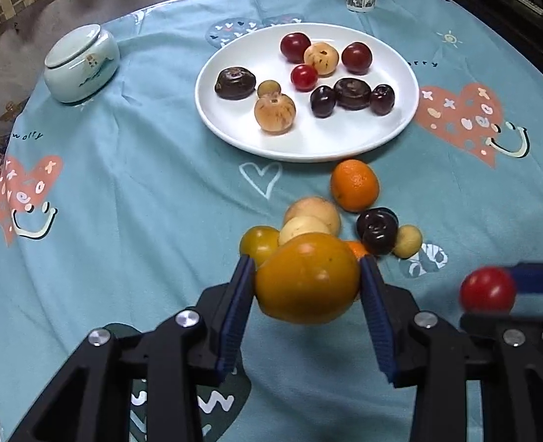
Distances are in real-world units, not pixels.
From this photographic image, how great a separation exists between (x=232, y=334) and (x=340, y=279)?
0.148 ft

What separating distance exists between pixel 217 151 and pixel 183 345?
0.253m

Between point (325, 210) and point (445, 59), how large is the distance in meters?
0.327

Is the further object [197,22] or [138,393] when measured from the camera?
[197,22]

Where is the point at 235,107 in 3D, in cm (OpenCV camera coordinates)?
(-4.3, -12.8, 32.8)

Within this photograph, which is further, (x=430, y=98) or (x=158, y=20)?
(x=158, y=20)

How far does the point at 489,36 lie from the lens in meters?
0.361

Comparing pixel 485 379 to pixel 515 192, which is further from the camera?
pixel 515 192

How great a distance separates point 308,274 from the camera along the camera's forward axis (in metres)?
0.108

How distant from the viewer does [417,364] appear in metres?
0.065

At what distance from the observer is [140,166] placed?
0.308 metres

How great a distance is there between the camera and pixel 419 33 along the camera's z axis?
0.384 m

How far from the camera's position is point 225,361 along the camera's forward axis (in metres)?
0.076

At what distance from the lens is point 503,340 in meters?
0.060

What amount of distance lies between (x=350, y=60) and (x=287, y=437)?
0.390 m

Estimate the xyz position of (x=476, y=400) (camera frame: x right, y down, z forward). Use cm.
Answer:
(15.3, 14.9, 16.9)

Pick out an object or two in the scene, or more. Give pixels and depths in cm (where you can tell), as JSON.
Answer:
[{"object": "orange", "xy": [358, 250]}, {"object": "held yellow-orange fruit", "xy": [308, 284], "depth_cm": 10.8}, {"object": "tablecloth", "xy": [132, 191], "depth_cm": 29.3}]

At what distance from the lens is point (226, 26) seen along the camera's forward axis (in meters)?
0.433
